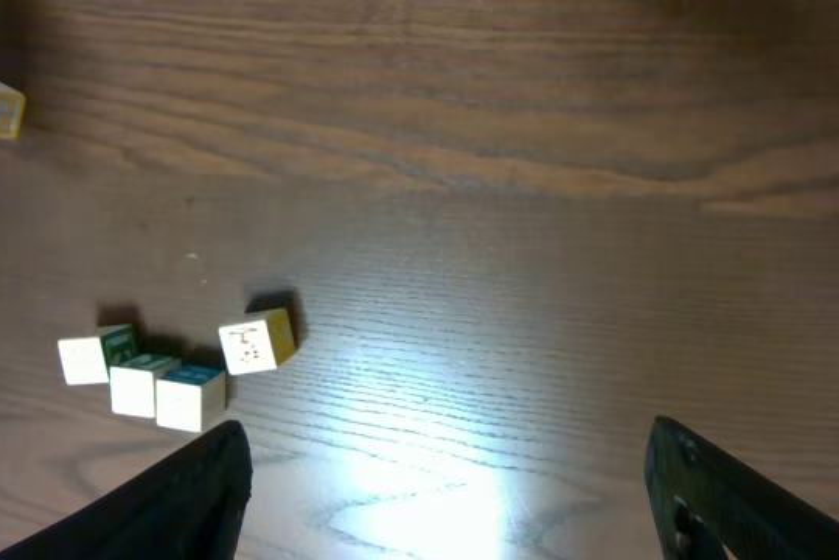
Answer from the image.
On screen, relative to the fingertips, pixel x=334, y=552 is lower.
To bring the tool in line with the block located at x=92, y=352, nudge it left.
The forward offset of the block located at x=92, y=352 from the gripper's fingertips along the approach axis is 18.8 cm.
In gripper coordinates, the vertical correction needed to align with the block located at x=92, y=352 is 9.9 cm down.
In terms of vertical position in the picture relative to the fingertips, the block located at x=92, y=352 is further up.
